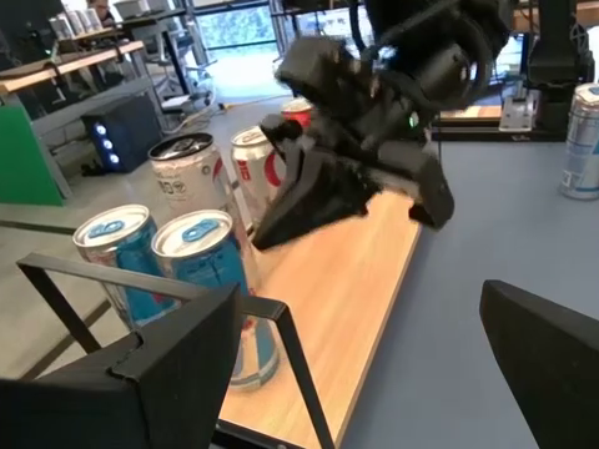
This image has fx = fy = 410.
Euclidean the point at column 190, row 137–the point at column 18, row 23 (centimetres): 393
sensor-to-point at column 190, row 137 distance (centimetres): 35
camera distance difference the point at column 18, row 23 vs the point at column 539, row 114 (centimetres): 267
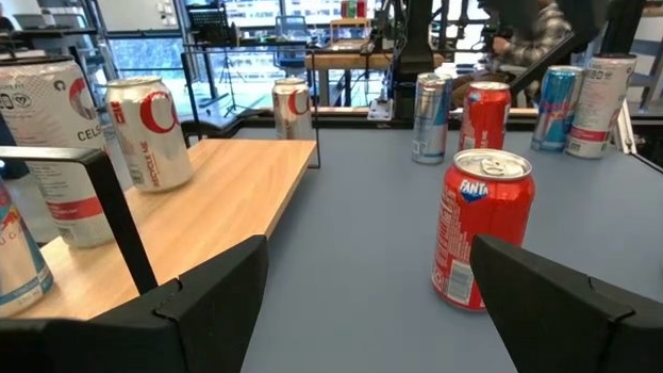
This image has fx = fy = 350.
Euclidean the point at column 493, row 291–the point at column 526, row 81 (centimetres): 71
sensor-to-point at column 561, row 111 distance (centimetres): 55
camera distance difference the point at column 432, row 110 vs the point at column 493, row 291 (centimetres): 42
